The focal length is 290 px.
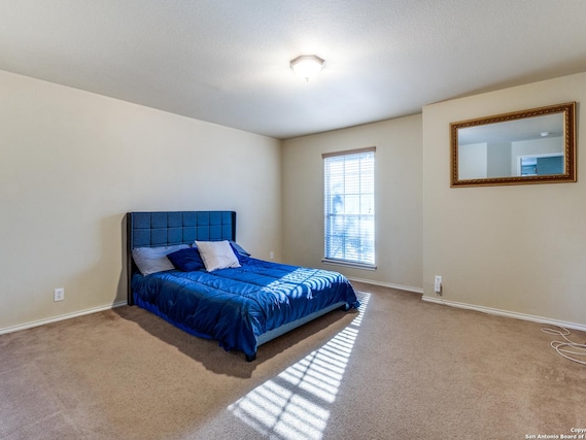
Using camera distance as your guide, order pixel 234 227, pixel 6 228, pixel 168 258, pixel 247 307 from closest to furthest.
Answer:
pixel 247 307 → pixel 6 228 → pixel 168 258 → pixel 234 227

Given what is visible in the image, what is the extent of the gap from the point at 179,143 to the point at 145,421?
3.35m

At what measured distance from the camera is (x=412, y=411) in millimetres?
1723

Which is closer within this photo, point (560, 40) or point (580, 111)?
point (560, 40)

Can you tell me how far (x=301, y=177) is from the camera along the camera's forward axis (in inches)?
210

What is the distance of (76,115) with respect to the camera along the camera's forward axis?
122 inches

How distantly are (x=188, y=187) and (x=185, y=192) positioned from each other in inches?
3.6

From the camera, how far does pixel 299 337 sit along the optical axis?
2.71m

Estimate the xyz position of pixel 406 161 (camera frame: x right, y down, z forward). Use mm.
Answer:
(1580, -823, 4190)

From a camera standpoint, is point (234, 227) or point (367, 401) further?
point (234, 227)

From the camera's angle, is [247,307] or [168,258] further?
[168,258]

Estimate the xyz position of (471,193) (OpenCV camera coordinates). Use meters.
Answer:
(2.05, -0.31, 3.47)

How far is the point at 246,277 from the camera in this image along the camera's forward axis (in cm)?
310

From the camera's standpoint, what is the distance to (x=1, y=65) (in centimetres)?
255

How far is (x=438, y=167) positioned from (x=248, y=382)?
10.5 ft

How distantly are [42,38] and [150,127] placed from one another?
61.3 inches

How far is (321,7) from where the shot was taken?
190 cm

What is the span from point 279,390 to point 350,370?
56 centimetres

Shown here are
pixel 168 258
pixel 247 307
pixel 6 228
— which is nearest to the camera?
pixel 247 307

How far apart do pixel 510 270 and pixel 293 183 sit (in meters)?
3.44

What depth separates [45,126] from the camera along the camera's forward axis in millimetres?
2898

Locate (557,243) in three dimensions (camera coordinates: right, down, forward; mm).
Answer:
(2620, 236, 3011)

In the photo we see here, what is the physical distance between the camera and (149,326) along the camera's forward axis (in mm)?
2904
